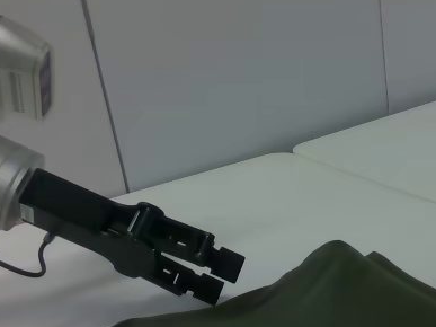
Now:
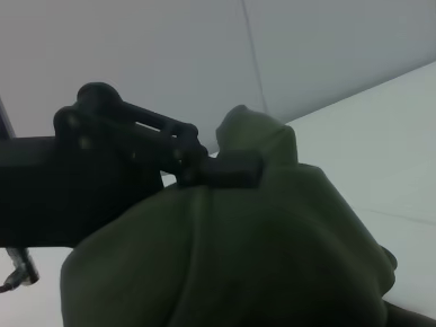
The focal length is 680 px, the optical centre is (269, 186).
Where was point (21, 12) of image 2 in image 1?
out of view
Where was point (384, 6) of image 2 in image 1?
out of view
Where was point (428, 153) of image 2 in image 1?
out of view
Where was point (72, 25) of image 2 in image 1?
out of view
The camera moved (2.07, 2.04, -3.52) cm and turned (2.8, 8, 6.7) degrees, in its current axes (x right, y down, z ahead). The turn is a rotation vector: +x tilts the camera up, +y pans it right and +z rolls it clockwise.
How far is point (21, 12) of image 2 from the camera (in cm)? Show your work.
Same point in image 1: out of view, so can't triangulate
Estimated depth: about 77.6 cm
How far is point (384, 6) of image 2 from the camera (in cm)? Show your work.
Same point in image 1: out of view, so can't triangulate
Estimated depth: about 111.3 cm
